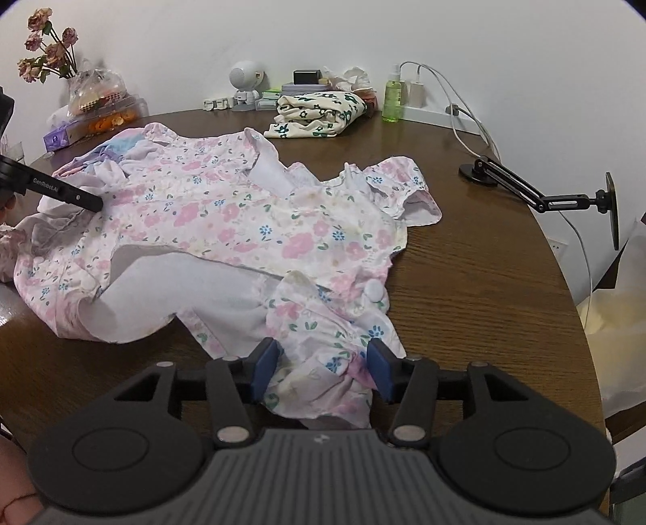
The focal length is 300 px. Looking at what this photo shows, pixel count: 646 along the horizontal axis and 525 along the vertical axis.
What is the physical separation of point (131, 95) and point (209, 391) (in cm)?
108.2

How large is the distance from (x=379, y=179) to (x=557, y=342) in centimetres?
22.2

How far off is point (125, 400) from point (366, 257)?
18.7 cm

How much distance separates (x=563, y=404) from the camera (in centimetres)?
13.2

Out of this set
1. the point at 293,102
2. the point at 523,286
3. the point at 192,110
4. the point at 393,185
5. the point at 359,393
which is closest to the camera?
the point at 359,393

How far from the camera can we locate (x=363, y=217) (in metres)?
0.25

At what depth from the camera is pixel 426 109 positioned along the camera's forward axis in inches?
21.70

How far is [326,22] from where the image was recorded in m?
0.51

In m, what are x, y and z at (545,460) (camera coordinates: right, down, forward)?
(0.044, 0.037, 0.039)

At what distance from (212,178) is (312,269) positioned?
0.639 feet

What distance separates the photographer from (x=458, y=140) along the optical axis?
1.590 ft

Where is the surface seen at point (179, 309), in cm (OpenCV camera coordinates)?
(-8.5, 2.1, 16.4)

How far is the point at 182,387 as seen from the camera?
0.258ft

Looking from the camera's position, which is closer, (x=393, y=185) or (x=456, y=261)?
(x=456, y=261)

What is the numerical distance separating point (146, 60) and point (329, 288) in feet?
3.24

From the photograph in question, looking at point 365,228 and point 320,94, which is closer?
point 365,228

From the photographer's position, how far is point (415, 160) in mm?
388

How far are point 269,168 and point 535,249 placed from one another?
0.29 metres

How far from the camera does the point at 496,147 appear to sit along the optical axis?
1.840ft

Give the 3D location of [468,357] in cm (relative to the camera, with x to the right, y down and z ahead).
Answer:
(8.9, 5.1, 16.5)

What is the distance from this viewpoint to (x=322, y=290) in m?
0.17

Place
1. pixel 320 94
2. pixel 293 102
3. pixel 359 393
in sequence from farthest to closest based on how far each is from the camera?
pixel 320 94
pixel 293 102
pixel 359 393

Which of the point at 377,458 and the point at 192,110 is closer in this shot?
the point at 377,458
